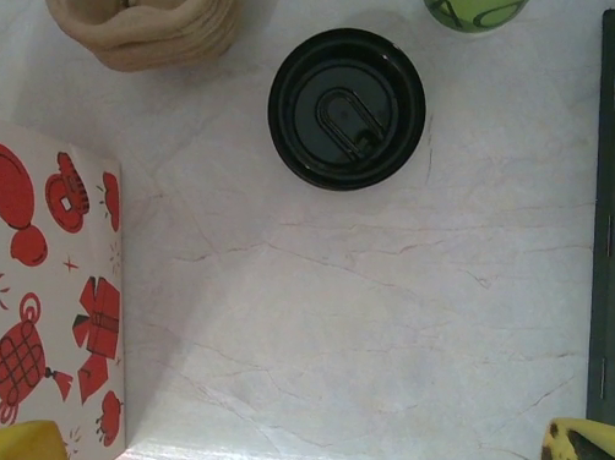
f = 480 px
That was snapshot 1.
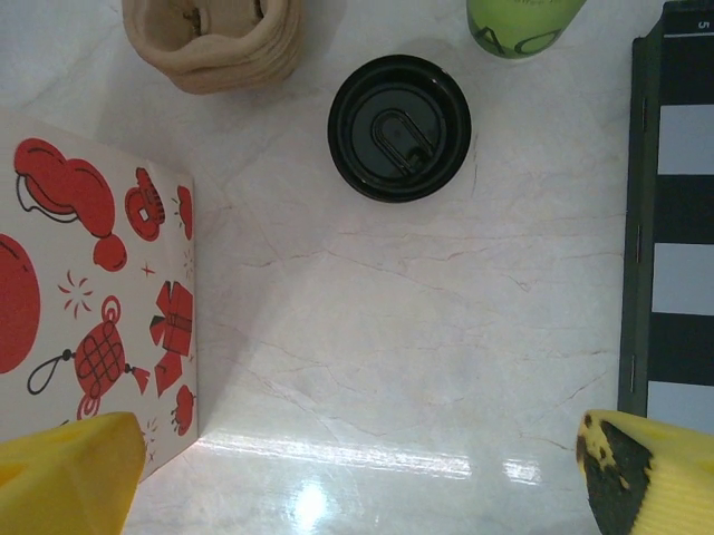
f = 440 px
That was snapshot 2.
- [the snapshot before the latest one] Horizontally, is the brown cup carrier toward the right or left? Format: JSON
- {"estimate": "left"}
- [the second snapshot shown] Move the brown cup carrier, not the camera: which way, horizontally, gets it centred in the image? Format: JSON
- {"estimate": "right"}
